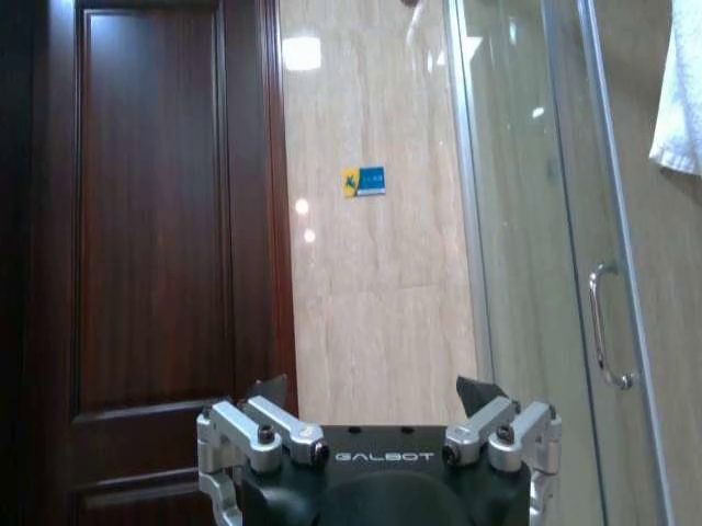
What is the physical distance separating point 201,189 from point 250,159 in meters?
0.16

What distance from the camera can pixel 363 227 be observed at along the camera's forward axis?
1033 mm

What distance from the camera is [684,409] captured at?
1.858ft

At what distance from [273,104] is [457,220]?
0.60 meters

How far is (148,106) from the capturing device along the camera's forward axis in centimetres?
110.7

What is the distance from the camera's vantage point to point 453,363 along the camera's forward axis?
1025mm

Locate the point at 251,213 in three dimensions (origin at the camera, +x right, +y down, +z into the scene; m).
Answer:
(-0.309, -0.124, 1.093)

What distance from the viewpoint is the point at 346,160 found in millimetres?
1047

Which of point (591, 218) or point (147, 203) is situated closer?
point (591, 218)

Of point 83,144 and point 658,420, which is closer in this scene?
point 658,420

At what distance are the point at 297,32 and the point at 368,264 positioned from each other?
56.3 cm

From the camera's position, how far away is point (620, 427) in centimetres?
59.5

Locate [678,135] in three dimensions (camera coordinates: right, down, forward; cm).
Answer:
(43.8, -13.2, 47.3)

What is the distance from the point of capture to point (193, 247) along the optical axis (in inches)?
42.15

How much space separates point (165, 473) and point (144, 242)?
0.50m

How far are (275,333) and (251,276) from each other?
0.630 feet

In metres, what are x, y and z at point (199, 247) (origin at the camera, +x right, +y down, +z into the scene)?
(-0.462, -0.045, 1.072)

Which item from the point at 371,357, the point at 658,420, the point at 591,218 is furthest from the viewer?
the point at 371,357

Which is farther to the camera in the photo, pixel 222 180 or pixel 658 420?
pixel 222 180

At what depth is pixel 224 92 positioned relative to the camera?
1.13m

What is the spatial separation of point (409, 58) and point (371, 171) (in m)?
0.31

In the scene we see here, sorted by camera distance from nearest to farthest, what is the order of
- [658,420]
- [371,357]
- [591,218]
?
1. [658,420]
2. [591,218]
3. [371,357]

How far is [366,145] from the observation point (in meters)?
1.06
